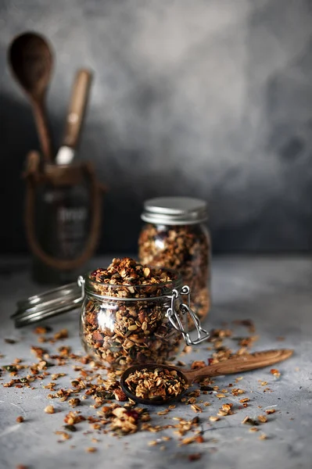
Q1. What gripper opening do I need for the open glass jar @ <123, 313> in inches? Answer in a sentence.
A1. The width of the open glass jar @ <123, 313> is 4 inches.

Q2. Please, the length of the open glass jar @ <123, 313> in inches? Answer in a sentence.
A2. The object referred to as the open glass jar @ <123, 313> is roughly 7 inches long.

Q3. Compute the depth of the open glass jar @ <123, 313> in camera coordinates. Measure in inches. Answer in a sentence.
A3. The open glass jar @ <123, 313> sits 36 inches from the camera.

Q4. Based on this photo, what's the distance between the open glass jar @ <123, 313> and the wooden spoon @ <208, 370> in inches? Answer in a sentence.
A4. The vector from the open glass jar @ <123, 313> to the wooden spoon @ <208, 370> has a length of 4 inches.

